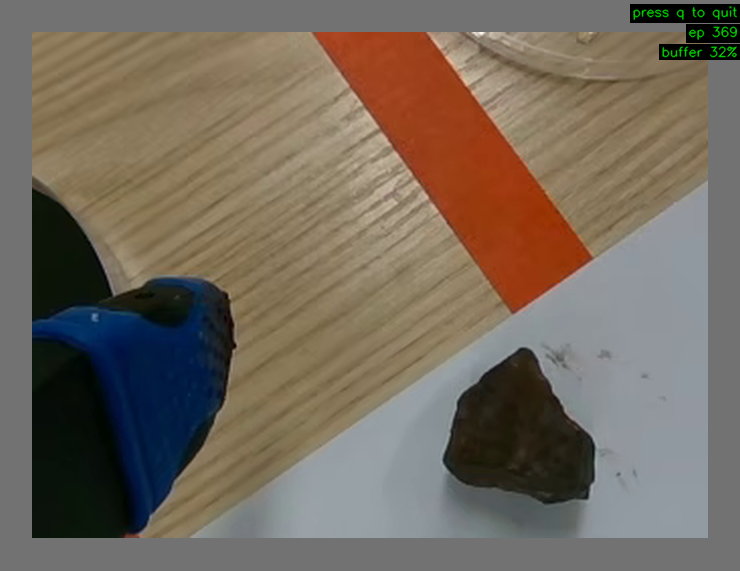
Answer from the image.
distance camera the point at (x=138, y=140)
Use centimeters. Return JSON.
{"estimate_cm": 16.8}
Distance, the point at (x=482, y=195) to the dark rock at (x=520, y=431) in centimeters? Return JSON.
{"estimate_cm": 5.1}
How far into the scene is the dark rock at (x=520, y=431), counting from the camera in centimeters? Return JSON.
{"estimate_cm": 13.1}
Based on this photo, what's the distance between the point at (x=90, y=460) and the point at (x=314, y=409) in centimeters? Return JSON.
{"estimate_cm": 6.7}
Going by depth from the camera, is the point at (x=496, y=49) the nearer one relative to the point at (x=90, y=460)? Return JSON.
{"estimate": false}
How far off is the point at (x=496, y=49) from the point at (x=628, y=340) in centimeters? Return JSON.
{"estimate_cm": 6.7}
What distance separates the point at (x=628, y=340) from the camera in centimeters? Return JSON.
{"estimate_cm": 15.0}
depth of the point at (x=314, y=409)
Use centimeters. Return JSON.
{"estimate_cm": 15.3}
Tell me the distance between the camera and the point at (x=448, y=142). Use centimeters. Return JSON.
{"estimate_cm": 16.3}
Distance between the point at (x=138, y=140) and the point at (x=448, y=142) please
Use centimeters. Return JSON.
{"estimate_cm": 6.3}
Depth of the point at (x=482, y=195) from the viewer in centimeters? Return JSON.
{"estimate_cm": 16.0}
